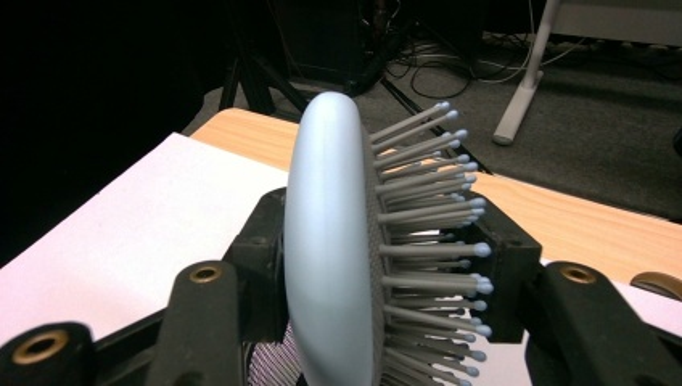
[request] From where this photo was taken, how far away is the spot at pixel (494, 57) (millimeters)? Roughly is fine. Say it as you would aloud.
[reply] One thousand six hundred ninety-six millimetres
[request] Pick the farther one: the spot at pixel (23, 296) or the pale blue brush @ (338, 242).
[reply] The spot at pixel (23, 296)
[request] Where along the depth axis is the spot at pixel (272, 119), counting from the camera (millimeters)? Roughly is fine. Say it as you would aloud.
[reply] Five hundred millimetres
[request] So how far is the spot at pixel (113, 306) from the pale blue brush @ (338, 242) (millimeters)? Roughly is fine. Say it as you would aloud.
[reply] Three hundred twenty-four millimetres
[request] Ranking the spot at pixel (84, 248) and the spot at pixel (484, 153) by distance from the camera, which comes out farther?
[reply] The spot at pixel (484, 153)
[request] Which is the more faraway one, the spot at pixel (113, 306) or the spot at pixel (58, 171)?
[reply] The spot at pixel (58, 171)
